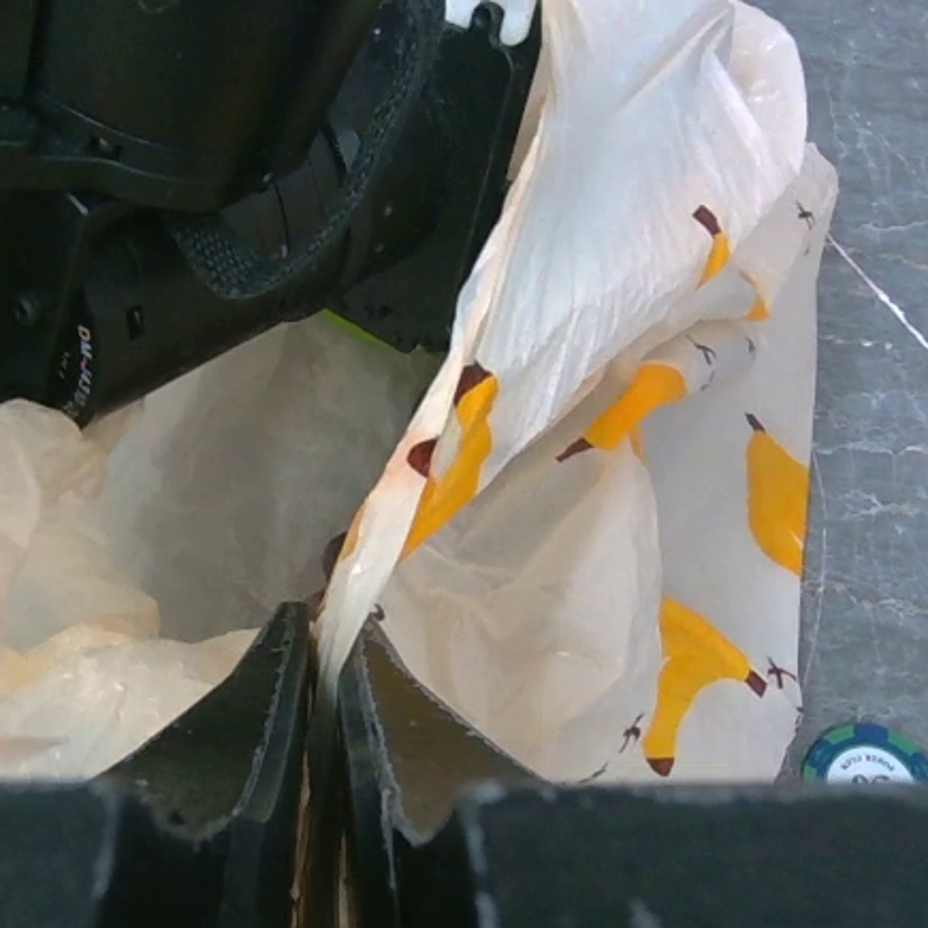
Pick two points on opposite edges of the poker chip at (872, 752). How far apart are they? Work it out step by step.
Real size ≈ 3.6 cm
Endpoints: (806, 754), (924, 751)
Size in pixels = √((924 − 806)² + (754 − 751)²) = 118 px
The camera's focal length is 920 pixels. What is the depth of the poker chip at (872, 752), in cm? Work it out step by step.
Distance from the camera = focal length × real size / size in pixels = 920 × 3.6 / 118 = 28.1 cm
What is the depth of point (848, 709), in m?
0.29
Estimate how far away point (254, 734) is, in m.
0.09
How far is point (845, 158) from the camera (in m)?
0.36
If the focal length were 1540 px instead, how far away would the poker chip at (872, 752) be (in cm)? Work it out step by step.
Distance from the camera = focal length × real size / size in pixels = 1540 × 3.6 / 118 = 47.0 cm
